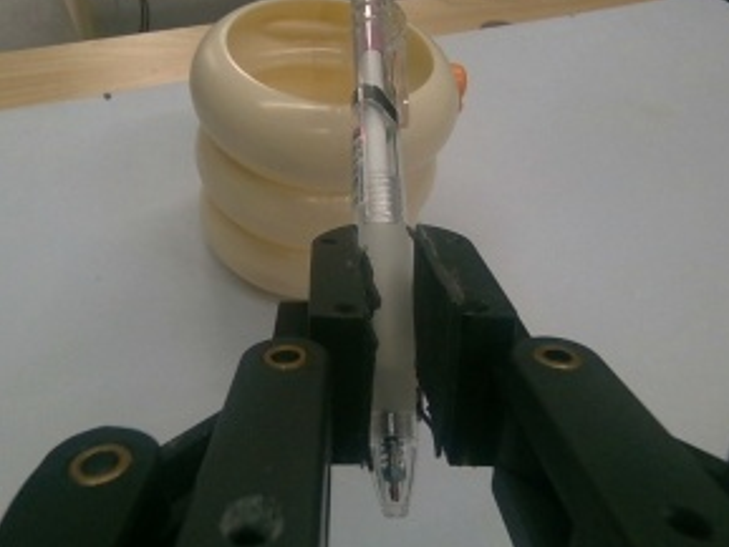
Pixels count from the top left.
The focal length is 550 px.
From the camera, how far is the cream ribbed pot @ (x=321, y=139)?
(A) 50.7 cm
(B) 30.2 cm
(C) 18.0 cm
(C)
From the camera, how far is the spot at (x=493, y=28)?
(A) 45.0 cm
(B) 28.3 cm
(A)
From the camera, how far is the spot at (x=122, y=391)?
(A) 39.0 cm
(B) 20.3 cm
(B)
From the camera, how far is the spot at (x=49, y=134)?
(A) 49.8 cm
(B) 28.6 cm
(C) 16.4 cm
(B)
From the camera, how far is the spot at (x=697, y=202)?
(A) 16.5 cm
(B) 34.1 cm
(B)
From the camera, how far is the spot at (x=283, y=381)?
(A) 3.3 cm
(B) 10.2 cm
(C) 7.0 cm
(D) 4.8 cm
(C)
